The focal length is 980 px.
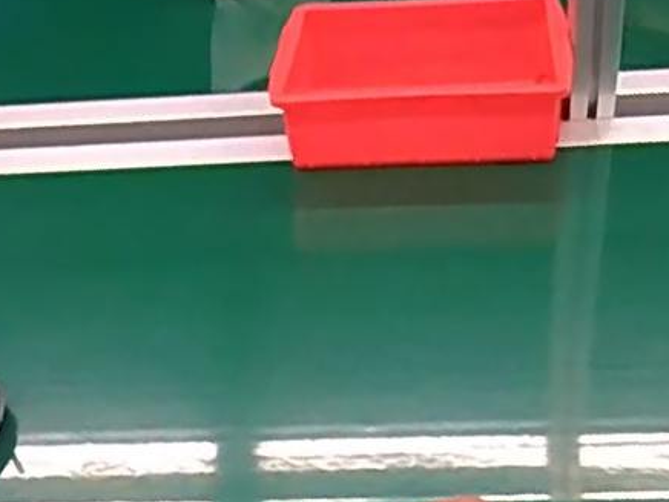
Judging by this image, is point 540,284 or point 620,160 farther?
point 540,284

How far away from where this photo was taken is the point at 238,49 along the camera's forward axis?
1208 millimetres

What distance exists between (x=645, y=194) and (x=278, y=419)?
0.549 metres

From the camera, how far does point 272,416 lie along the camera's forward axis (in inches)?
47.92

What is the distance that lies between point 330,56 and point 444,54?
0.342 ft

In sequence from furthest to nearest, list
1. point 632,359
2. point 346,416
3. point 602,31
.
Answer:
1. point 346,416
2. point 632,359
3. point 602,31

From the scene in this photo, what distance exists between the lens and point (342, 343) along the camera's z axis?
1176 millimetres

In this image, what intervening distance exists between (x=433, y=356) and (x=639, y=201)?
33.6cm

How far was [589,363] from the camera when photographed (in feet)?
3.395

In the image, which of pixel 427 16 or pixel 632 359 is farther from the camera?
pixel 632 359

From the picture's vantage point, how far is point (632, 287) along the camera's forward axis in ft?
3.064

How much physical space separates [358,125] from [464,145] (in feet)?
0.288

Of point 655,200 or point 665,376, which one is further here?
point 665,376

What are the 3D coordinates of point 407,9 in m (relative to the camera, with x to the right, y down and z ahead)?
(0.066, -0.217, 0.902)

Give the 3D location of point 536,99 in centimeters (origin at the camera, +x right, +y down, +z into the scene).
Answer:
(15.8, -11.8, 77.0)

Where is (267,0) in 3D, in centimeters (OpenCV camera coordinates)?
(-7.7, -29.0, 117.1)

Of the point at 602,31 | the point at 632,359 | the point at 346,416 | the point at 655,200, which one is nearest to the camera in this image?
the point at 602,31

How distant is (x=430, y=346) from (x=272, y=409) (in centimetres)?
22.7

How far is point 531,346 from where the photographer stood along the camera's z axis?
107.7 cm

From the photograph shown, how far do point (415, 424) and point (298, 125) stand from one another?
0.466 metres

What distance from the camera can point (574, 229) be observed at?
0.914m

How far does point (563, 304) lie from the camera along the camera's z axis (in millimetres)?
981

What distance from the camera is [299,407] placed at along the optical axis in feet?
3.951
